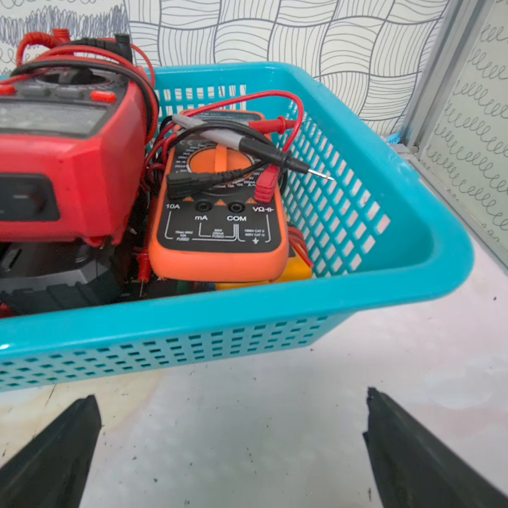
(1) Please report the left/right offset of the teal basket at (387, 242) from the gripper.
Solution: 8.0cm to the right
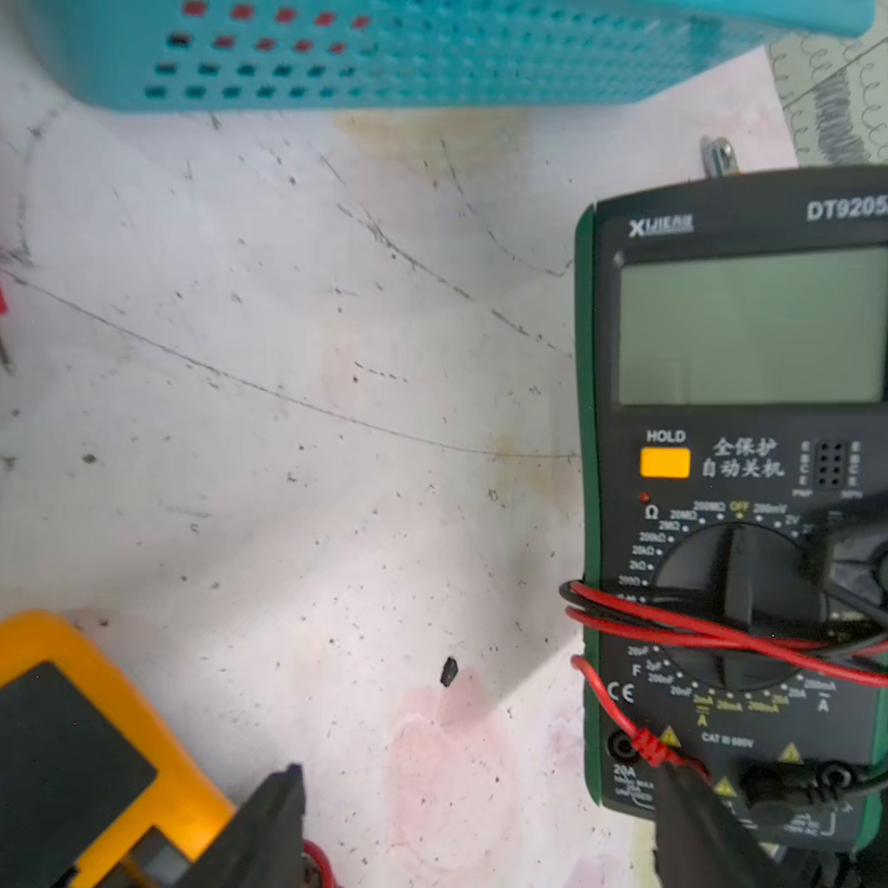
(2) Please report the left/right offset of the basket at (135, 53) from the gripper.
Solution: 8.5cm to the left
